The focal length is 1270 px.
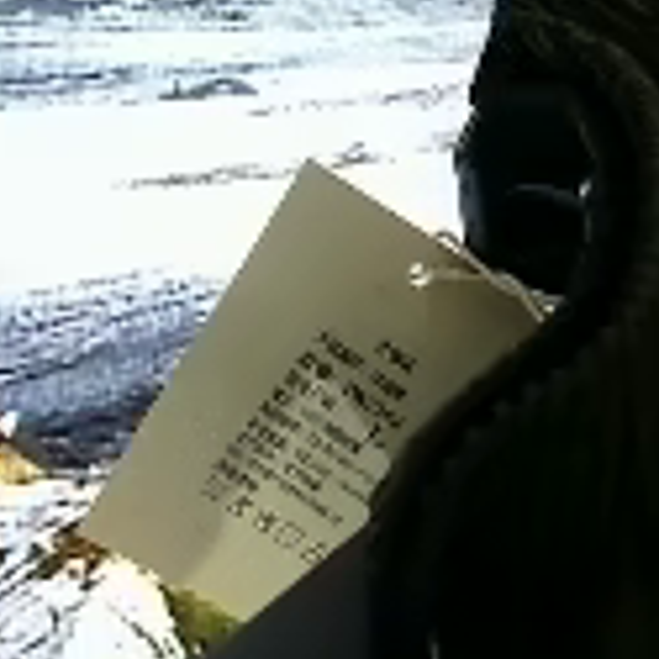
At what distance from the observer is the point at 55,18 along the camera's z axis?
0.30 metres

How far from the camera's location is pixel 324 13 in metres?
0.32

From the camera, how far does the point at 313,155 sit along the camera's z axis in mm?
316

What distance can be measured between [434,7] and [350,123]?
1.54 inches

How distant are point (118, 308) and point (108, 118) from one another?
0.04m

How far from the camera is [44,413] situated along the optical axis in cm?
29.3

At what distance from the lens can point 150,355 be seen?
301mm

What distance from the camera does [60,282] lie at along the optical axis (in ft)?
0.97

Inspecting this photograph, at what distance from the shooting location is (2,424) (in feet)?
0.95

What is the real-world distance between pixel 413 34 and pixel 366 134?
0.097 feet

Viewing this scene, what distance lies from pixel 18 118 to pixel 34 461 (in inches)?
3.12

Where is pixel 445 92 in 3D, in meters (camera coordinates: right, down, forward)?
(0.030, -0.061, 0.327)

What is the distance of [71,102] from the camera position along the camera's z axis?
30.0 centimetres

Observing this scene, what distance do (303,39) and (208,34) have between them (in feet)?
0.08

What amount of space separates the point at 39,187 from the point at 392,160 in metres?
0.09

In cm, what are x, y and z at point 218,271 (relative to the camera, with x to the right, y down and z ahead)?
(-2.7, -1.4, 30.9)

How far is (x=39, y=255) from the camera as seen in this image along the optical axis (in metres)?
0.30

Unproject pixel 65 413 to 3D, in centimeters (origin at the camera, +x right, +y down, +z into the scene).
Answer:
(-6.1, 1.9, 29.5)
